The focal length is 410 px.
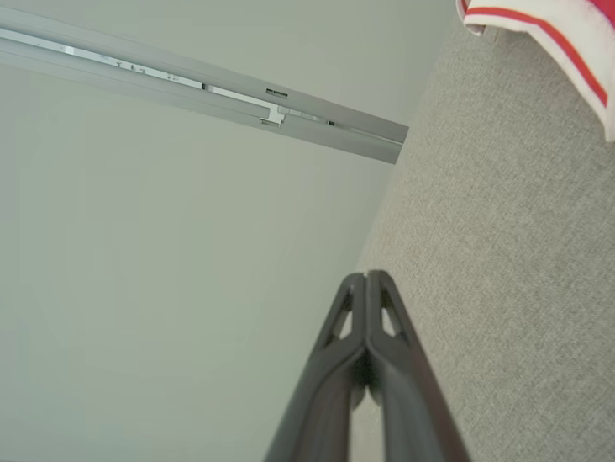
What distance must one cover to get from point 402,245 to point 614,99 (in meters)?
0.205

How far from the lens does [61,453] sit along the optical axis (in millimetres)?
970

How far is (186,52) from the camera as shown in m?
0.624

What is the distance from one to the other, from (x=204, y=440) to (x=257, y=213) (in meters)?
0.613

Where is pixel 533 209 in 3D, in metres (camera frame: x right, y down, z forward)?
(0.106, -0.010, 0.185)

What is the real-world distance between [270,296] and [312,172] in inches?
10.55

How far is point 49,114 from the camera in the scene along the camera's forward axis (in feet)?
2.160

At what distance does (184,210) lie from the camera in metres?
0.733

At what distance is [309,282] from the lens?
0.815 meters

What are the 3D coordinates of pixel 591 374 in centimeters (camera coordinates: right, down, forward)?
(10.4, 5.3, 13.8)

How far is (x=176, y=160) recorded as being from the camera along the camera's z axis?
2.279 feet

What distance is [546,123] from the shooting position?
0.619 ft

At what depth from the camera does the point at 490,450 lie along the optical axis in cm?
17.9

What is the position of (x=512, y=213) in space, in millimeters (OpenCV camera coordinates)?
(103, -9, 198)

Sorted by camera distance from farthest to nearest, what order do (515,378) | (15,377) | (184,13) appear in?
(15,377) > (184,13) > (515,378)

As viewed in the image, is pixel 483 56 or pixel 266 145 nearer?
pixel 483 56

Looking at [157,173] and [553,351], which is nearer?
[553,351]

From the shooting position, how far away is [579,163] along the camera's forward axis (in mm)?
164

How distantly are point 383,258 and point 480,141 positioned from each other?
0.150m

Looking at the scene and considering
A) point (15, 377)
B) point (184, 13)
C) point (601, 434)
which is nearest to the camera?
point (601, 434)

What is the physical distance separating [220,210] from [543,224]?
61.5cm

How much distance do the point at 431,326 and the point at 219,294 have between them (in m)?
0.617
